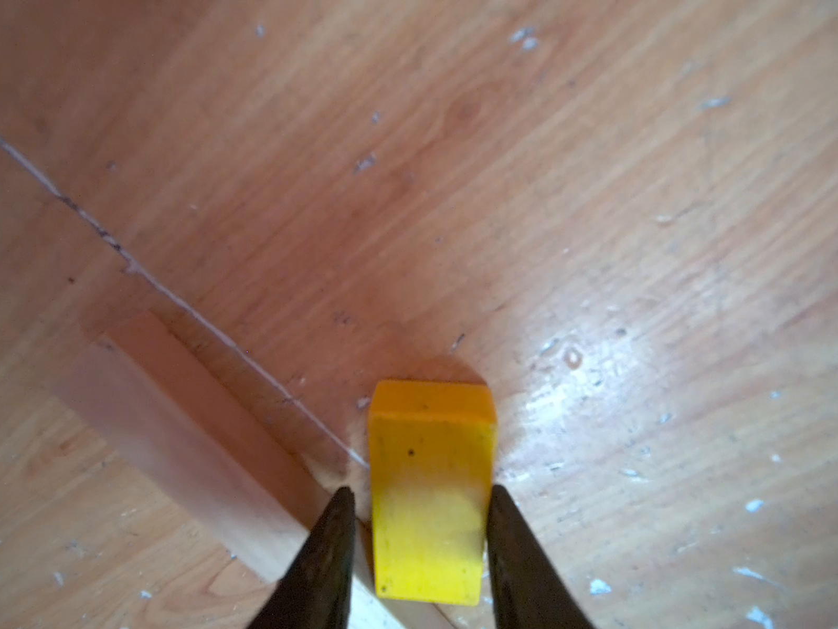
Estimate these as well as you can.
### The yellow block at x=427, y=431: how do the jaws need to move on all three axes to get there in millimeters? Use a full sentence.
The arm brings its fingertips to the yellow block at x=427, y=431 by translating the gripper 2 mm to the right, 29 mm up and 4 mm back.

